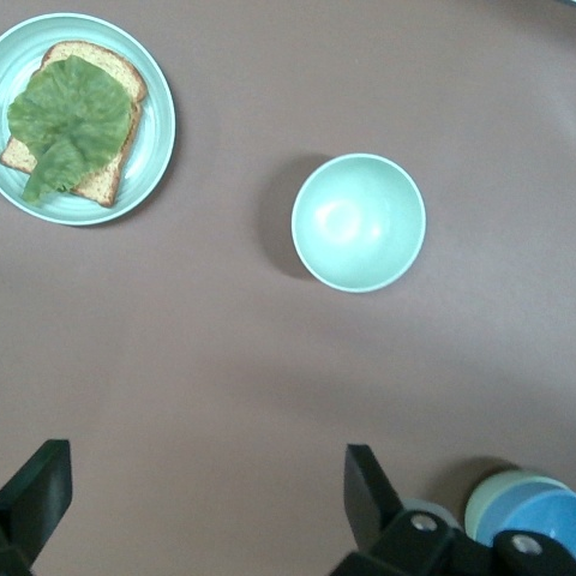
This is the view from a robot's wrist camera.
my fingertips and the green bowl at (358, 210): how far apart?
a) 14.0 centimetres
b) 66.1 centimetres
c) 39.4 centimetres
d) 23.5 centimetres
-> c)
